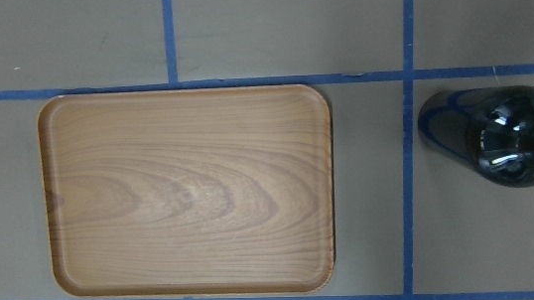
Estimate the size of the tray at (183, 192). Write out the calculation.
True span ≈ 31.2 cm
Edges: (45, 198), (331, 187)
Span in pixels = sqrt((331 - 45)^2 + (198 - 187)^2) = 286 px
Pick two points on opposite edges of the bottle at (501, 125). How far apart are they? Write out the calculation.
True span ≈ 7.0 cm
Edges: (501, 86), (501, 184)
Span in pixels = 184 - 86 = 98 px
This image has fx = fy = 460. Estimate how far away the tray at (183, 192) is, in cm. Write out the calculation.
Depth = focal length * true span / span in pixels = 460 * 31.2 / 286 = 50.2 cm
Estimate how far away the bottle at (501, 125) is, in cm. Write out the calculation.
Depth = focal length * true span / span in pixels = 460 * 7.0 / 98 = 32.9 cm
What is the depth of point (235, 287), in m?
0.510
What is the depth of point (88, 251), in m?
0.513
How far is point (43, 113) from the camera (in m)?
0.489
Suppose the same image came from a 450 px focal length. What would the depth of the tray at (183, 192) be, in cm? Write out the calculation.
Depth = focal length * true span / span in pixels = 450 * 31.2 / 286 = 49.1 cm
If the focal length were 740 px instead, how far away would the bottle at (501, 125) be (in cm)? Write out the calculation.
Depth = focal length * true span / span in pixels = 740 * 7.0 / 98 = 52.9 cm
